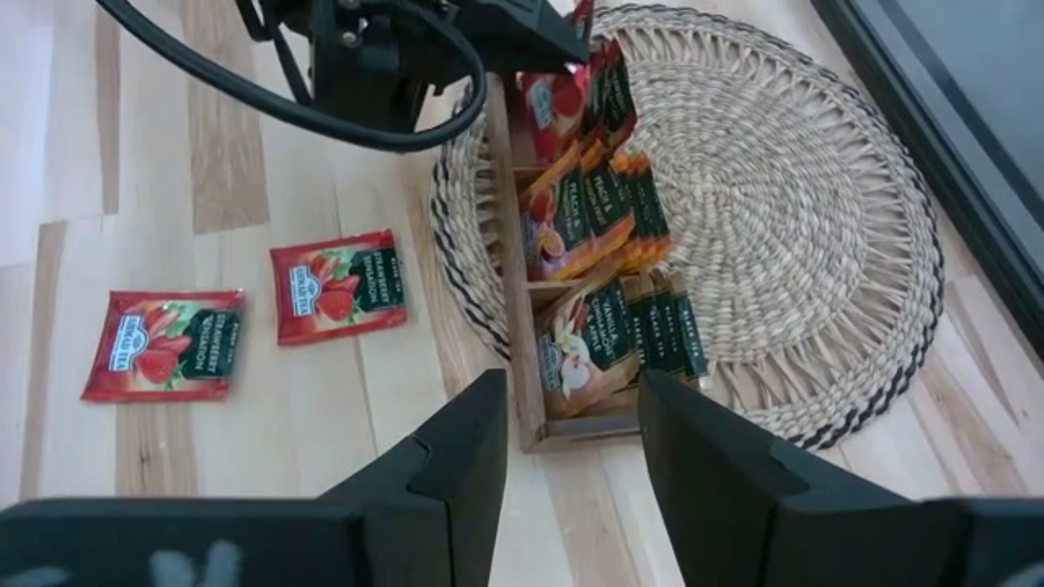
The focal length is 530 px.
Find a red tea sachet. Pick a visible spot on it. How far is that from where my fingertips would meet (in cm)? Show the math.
Where the fingertips would meet: at (575, 387), depth ≈ 10.9 cm
Red tea sachet: at (165, 359), depth ≈ 29.7 cm
Ahead = object depth - fingertip depth = 29.7 - 10.9 = 18.8 cm
Right of the fingertips ≈ -21.4 cm
Down from the fingertips ≈ 1.7 cm
Distance = √(ahead² + right² + down²) = √(18.8² + (-21.4)² + 1.7²) = 28.5 cm
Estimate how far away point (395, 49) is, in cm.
21.8
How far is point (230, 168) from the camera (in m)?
0.352
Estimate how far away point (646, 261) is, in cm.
27.6
